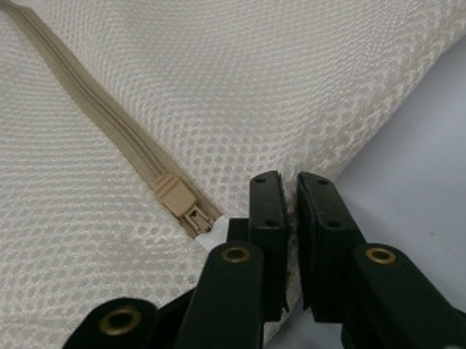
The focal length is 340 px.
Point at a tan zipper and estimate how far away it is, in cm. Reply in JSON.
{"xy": [179, 193], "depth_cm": 11.6}
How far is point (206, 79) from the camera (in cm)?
15.4
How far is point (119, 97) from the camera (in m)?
0.164
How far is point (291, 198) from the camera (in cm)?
10.1
